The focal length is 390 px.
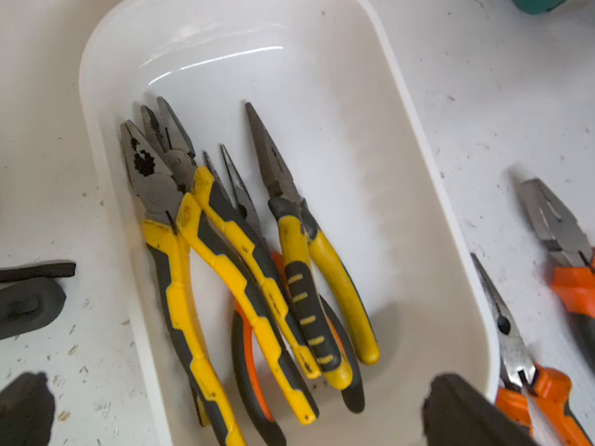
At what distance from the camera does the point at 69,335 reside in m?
0.221

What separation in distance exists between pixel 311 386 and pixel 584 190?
0.235 m

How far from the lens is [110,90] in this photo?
20.2 cm

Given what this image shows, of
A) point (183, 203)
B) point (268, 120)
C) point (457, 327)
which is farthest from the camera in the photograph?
point (268, 120)

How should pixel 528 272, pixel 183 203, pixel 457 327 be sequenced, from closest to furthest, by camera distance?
pixel 183 203, pixel 457 327, pixel 528 272

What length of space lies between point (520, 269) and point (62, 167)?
1.008 feet

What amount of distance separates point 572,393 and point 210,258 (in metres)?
0.249

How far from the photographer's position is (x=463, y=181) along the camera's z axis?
29.1 centimetres

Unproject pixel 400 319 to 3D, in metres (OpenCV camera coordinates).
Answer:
(0.062, 0.055, 0.270)

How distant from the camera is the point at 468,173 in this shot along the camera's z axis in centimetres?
29.3

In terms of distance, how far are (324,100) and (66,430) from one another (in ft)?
0.799

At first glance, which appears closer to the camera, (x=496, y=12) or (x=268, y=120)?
(x=268, y=120)

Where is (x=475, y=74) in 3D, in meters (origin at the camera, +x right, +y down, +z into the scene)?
(0.129, -0.104, 0.302)

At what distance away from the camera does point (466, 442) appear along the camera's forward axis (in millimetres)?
91

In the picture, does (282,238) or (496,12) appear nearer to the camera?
(282,238)

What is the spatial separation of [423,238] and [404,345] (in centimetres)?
7.0

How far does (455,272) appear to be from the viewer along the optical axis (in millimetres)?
219

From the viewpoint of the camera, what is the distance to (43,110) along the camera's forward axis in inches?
8.85

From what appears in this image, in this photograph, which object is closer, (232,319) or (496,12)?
(232,319)

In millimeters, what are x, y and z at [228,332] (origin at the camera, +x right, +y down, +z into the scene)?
(-43, 61, 244)

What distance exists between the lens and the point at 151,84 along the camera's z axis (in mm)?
239

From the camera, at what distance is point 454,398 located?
96 mm

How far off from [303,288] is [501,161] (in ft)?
0.591
